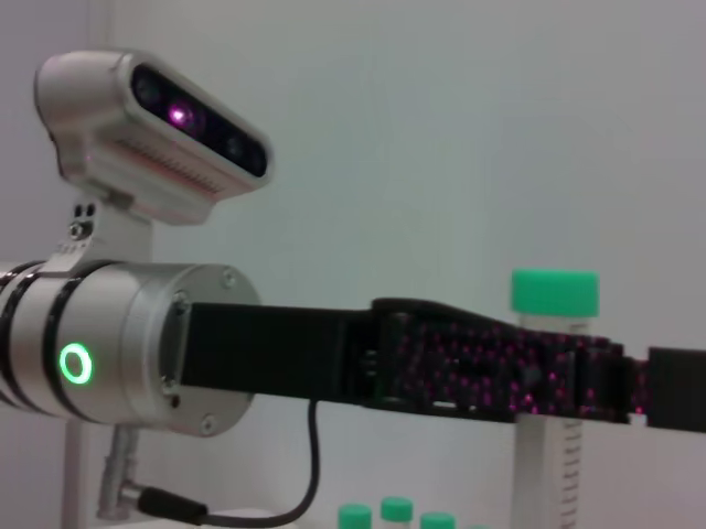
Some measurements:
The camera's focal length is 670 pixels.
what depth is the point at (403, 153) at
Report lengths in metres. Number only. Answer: 0.64
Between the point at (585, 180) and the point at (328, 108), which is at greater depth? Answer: point at (328, 108)
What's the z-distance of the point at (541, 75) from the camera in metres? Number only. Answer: 0.54
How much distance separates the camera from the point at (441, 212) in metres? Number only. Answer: 0.60
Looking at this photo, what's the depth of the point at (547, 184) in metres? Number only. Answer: 0.52
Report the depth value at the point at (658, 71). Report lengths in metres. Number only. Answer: 0.47
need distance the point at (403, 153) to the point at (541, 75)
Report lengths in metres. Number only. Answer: 0.15
